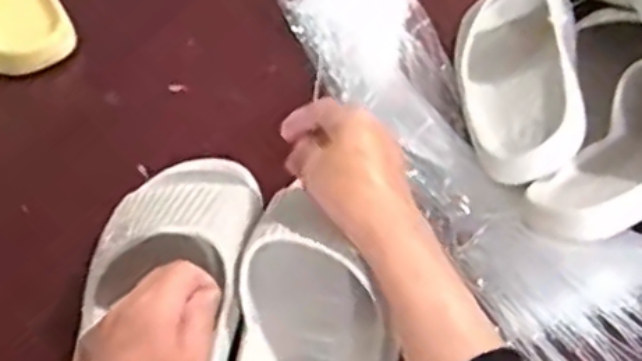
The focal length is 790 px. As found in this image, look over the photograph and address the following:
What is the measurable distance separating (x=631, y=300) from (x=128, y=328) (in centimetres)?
32.8

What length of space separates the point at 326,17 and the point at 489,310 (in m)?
0.338

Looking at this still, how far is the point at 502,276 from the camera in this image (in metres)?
0.542

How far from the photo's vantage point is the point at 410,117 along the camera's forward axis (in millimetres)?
653

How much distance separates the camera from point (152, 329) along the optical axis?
0.459 metres

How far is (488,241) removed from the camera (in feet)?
1.838

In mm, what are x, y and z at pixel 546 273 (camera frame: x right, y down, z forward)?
(159, 66, 541)

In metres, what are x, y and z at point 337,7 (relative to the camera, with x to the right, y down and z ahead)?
(0.018, -0.159, 0.749)

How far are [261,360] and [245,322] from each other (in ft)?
0.085

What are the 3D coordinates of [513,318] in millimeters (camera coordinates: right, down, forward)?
(131, 94, 526)

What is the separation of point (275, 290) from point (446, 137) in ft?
0.597

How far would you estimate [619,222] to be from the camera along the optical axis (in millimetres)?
504

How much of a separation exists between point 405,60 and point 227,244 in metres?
0.280

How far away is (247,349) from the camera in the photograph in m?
0.503

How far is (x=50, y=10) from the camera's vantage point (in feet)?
2.475

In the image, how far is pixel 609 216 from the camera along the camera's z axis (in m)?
0.503

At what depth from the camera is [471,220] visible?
0.575 m
